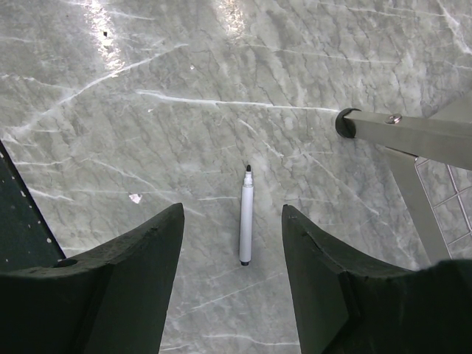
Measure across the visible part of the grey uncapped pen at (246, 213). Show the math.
True size ~ 8.7 cm
Edge pixels: (244, 265), (248, 165)
Size in the image = sqrt((248 - 244)**2 + (265 - 165)**2) = 100 px
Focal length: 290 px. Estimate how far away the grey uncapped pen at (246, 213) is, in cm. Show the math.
Depth = focal length * true size / size in the image = 290 * 8.7 / 100 = 25.2 cm
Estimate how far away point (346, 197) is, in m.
0.250
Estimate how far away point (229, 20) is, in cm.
20.1
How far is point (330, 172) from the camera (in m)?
0.242
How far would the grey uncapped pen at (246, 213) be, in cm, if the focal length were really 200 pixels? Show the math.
Depth = focal length * true size / size in the image = 200 * 8.7 / 100 = 17.4 cm
